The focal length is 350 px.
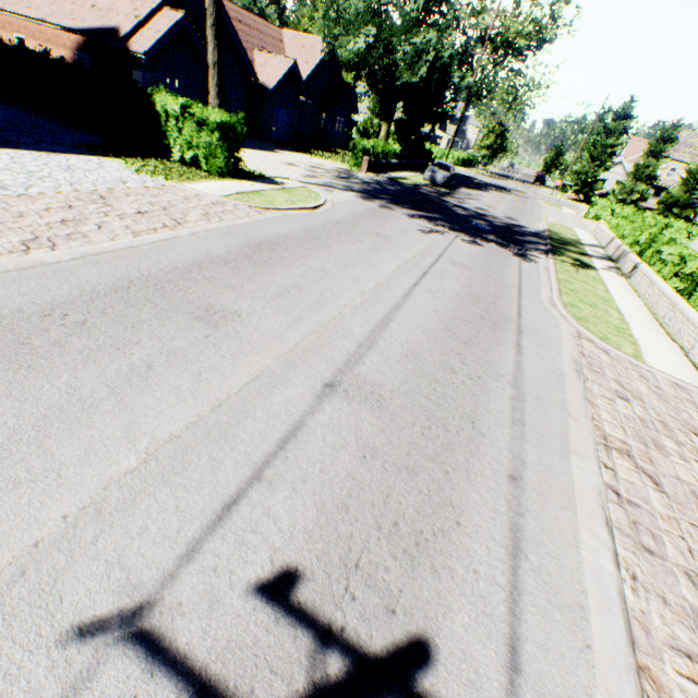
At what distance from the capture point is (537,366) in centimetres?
694

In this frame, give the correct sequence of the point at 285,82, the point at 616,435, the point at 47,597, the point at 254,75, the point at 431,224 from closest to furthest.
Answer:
the point at 47,597 < the point at 616,435 < the point at 431,224 < the point at 254,75 < the point at 285,82

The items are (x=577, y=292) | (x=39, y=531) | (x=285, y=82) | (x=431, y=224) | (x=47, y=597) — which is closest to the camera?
(x=47, y=597)

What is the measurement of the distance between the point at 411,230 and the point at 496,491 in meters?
11.6

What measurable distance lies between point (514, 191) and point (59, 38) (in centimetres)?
4112

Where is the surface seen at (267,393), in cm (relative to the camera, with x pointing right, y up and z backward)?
(-108, -59, -466)

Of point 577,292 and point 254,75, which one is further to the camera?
point 254,75

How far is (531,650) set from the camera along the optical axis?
9.48ft

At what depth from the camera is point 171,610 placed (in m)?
2.58

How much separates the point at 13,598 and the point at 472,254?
13694 millimetres

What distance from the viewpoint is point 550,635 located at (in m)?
3.02

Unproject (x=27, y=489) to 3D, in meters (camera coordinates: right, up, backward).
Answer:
(-2.79, -1.22, -3.03)

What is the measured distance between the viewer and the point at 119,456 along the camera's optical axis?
347 centimetres

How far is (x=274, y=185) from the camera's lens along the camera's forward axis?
14.4 metres

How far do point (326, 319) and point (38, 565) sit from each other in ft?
16.2

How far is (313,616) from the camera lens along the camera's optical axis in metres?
2.74

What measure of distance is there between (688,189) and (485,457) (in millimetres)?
59329

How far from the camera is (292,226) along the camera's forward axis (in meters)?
10.8

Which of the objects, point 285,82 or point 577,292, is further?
point 285,82

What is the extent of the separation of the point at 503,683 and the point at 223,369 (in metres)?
4.30

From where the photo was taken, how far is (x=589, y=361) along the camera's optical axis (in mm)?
7684

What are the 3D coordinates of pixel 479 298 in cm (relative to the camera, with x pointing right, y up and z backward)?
(349, 136, -935)

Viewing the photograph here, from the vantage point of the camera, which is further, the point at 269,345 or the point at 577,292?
the point at 577,292
